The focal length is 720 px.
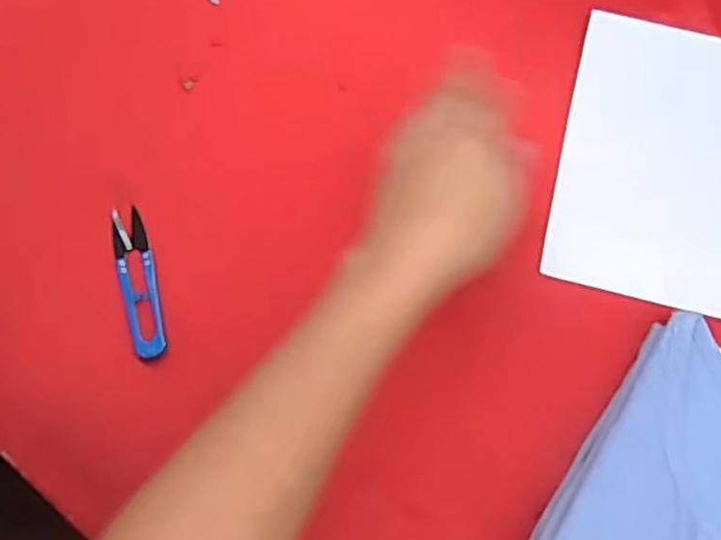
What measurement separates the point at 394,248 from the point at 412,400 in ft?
0.387

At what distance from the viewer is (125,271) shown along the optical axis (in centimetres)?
47.3

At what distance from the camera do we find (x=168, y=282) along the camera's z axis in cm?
47.3

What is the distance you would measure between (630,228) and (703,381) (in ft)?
0.358

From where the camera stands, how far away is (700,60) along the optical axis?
48.9 cm

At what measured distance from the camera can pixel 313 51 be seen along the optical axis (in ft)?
1.684

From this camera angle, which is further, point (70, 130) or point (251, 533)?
point (70, 130)

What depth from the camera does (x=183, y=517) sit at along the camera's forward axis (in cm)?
31.7

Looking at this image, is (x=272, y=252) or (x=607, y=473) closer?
(x=607, y=473)

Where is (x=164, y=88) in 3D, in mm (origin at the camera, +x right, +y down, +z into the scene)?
(-144, -134, 512)

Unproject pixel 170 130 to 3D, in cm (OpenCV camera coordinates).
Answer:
(-13.6, -10.1, 50.4)

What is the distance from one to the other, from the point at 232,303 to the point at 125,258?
7.7 cm

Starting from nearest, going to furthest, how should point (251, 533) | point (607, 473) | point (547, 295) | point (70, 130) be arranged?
point (251, 533)
point (607, 473)
point (547, 295)
point (70, 130)

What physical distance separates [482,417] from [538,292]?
0.278 ft

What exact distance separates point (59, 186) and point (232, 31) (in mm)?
166

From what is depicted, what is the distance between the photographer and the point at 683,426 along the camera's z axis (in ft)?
1.367

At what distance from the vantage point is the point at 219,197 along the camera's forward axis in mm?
492

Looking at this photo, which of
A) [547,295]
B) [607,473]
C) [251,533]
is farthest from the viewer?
[547,295]

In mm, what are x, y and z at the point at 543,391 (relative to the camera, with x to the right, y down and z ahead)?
(111, 71, 450)

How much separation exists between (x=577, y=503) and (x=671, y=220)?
20.0cm

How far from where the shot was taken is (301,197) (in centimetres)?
49.4

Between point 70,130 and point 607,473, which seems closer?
point 607,473

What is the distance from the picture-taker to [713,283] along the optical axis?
1.560 feet
